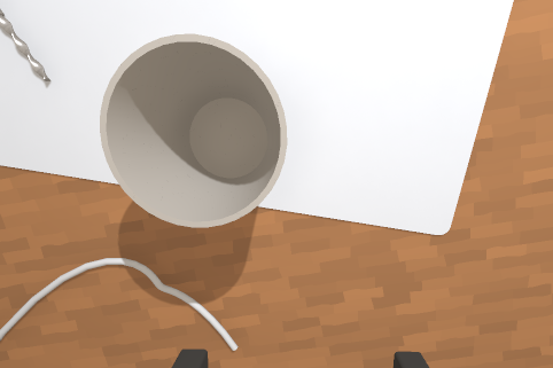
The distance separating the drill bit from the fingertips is 10.4 inches.
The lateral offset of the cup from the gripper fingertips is 2.9 inches to the left.
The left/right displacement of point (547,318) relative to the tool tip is 7.9 inches to the right.
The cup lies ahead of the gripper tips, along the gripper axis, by 4.1 inches.
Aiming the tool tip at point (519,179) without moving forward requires 6.3 inches to the right and 2.9 inches up.
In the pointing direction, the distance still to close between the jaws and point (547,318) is 4.3 inches.
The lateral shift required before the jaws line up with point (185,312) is 3.6 inches to the left.
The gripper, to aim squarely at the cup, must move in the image up.
